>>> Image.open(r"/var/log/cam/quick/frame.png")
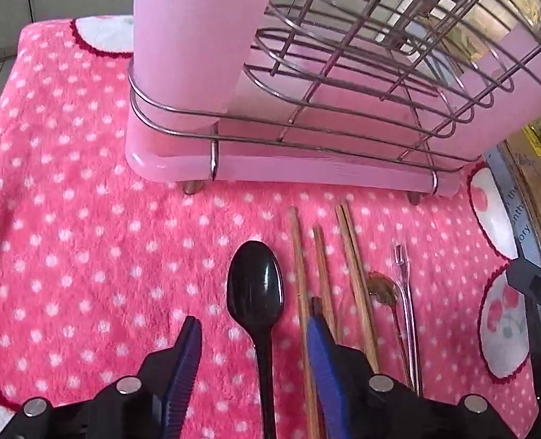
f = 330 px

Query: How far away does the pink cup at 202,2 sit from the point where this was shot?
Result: 9.8 centimetres
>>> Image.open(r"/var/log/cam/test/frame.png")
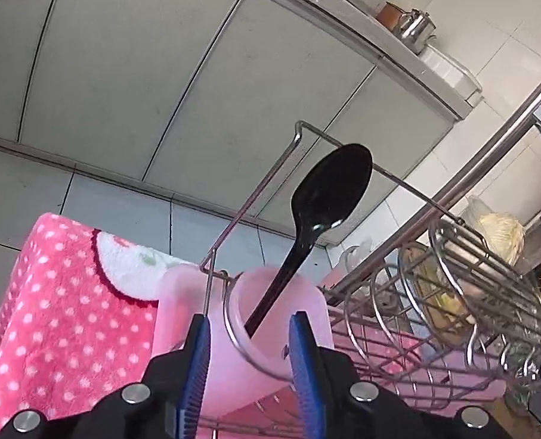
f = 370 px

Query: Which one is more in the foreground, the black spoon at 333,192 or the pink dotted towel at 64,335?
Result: the black spoon
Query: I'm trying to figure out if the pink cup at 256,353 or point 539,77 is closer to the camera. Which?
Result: the pink cup at 256,353
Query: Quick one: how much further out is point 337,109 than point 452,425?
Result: 92.7 centimetres
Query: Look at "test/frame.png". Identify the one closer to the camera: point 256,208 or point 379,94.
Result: point 379,94
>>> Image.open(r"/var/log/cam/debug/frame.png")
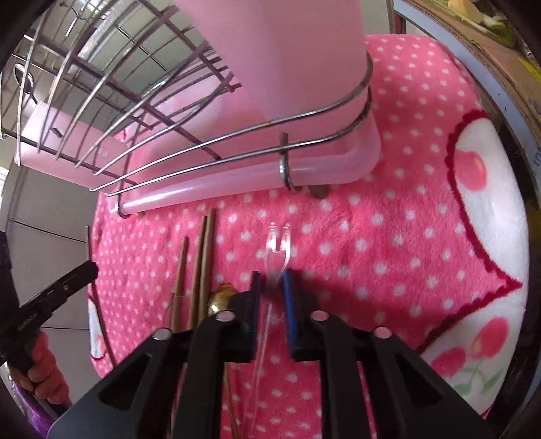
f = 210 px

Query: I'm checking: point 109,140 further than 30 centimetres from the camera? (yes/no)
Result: no
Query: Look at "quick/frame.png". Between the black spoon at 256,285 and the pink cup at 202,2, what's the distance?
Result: 14.9 centimetres
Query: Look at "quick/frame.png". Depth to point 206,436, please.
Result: 15.1 centimetres
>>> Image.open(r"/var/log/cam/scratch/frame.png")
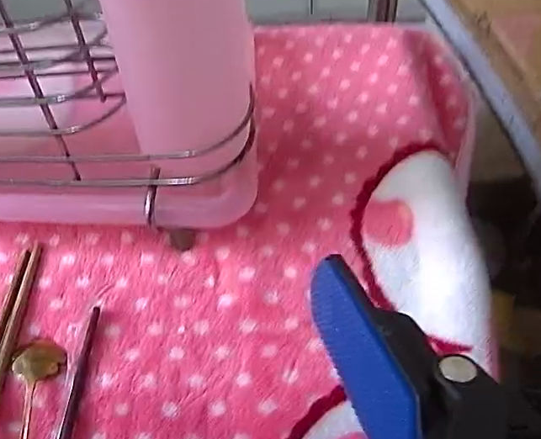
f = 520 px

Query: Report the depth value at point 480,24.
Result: 35.6 centimetres
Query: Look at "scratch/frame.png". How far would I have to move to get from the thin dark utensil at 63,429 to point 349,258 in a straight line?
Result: 16.6 centimetres
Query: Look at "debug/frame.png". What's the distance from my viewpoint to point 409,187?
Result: 10.7 centimetres
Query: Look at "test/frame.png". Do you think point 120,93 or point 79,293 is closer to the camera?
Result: point 79,293
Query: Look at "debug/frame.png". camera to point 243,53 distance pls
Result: 5.1 centimetres
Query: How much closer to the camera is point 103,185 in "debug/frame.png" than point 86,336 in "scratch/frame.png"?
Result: 9.9 centimetres
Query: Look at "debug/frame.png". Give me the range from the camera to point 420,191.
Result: 10.4 centimetres
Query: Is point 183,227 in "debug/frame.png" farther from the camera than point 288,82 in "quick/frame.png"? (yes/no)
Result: no
